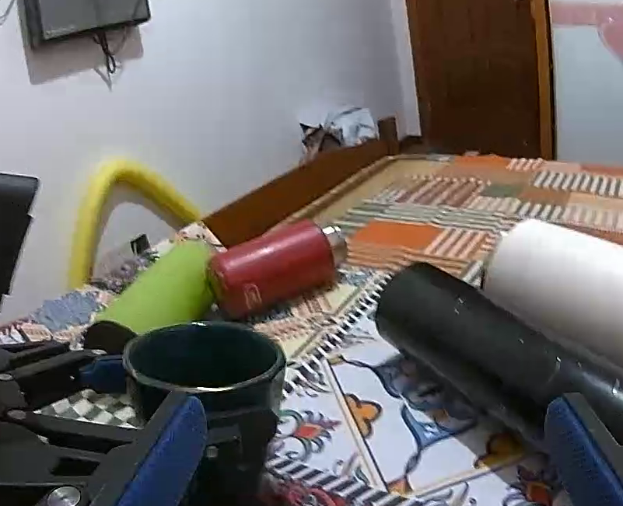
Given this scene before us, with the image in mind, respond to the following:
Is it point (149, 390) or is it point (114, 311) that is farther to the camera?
point (114, 311)

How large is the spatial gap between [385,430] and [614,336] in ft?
0.465

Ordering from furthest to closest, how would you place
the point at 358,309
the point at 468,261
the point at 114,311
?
the point at 468,261, the point at 358,309, the point at 114,311

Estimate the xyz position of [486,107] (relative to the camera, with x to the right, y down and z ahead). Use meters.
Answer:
(1.014, -0.875, 2.628)

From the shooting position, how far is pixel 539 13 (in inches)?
68.14

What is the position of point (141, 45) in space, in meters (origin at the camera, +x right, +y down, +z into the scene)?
(-0.573, -0.680, 1.415)

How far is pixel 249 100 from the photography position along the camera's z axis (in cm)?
186.2

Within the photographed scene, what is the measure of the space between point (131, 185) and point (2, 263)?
146.1cm

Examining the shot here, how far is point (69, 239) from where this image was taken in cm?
130.7

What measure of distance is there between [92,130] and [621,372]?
57.91 inches

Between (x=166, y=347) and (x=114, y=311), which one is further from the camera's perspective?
(x=114, y=311)

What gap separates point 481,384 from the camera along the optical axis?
23.5 cm

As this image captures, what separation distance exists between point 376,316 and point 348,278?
150 mm

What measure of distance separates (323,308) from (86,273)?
3.769ft

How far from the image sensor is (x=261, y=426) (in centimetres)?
19.2

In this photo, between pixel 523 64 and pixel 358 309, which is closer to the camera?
pixel 358 309

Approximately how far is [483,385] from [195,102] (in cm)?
162.3

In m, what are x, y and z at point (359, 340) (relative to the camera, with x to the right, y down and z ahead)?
(0.036, 0.066, 0.363)

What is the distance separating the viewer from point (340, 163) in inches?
52.64

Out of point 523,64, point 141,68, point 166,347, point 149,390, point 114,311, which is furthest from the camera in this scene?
point 523,64

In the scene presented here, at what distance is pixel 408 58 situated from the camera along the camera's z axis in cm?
280.0

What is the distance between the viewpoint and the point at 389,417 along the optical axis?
0.276 meters

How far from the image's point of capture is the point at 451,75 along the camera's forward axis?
8.787 ft
